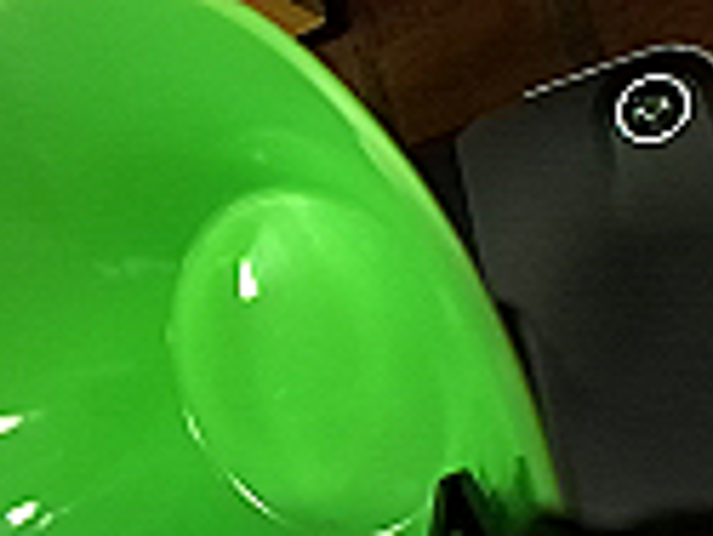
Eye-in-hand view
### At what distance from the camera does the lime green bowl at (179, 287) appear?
18.3 centimeters

